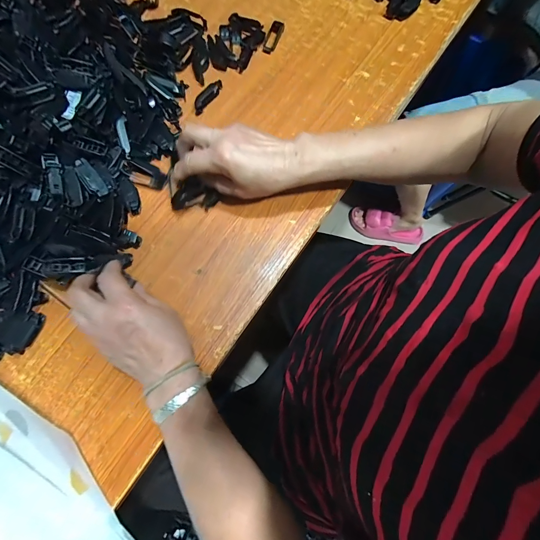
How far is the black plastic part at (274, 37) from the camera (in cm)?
44.3
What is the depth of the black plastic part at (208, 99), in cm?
41.8
